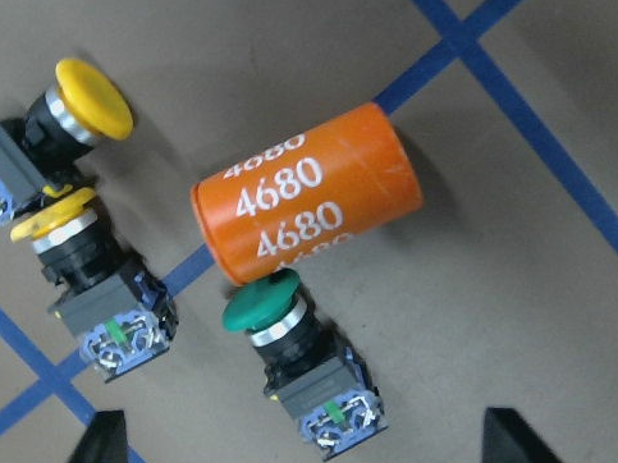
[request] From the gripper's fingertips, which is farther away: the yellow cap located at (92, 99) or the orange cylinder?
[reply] The yellow cap.
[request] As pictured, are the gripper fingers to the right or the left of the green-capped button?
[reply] Right.
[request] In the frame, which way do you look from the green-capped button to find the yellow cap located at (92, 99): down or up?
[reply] Up.
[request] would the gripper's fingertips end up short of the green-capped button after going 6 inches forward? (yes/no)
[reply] No.
